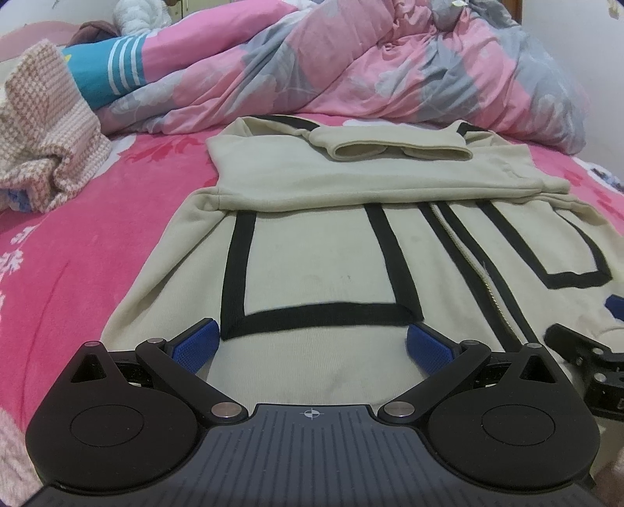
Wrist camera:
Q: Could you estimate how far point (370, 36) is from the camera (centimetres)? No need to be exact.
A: Approximately 47 cm.
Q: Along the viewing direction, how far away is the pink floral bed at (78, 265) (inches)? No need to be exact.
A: Approximately 7 in.
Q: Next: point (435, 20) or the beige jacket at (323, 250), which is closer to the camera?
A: The beige jacket at (323, 250).
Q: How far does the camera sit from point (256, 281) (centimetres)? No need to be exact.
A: Approximately 17 cm.
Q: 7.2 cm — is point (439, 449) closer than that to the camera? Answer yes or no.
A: Yes.
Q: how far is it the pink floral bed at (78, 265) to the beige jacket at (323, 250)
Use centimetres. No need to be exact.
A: Approximately 20 cm.
